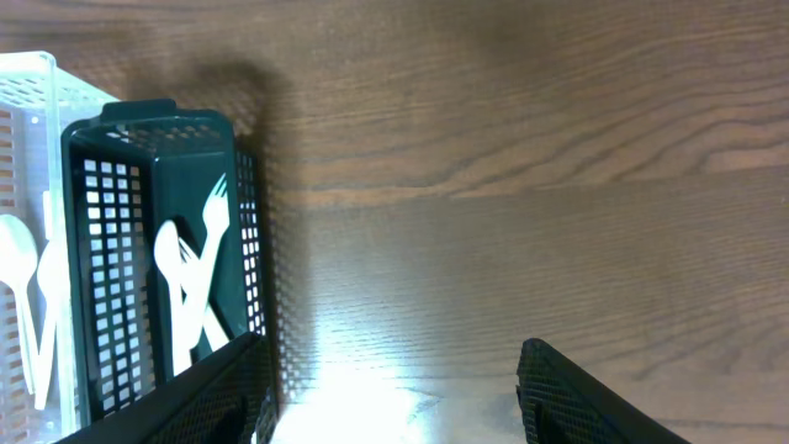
Compared with the jaws, the white basket seen at <47, 99> is off to the left.
The off-center distance of the black container seen at <149, 154> from the gripper centerline is 0.217 m left.
In the wrist view, the vertical jog that puts the tool tip in line with the white basket seen at <47, 99> is 0.032 m up.
The fingertips would come level with the white basket seen at <47, 99> after a forward move of 0.224 m.
